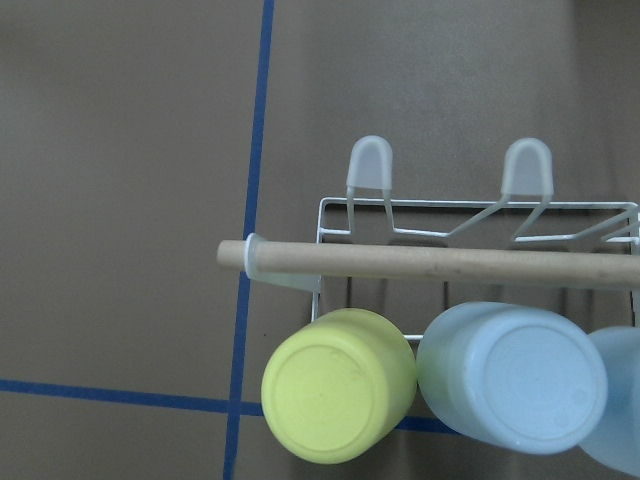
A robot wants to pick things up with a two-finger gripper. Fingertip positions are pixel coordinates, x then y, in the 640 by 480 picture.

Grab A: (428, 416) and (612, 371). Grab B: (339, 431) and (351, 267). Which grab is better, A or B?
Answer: A

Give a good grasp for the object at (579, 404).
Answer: [[472, 295], [482, 452]]

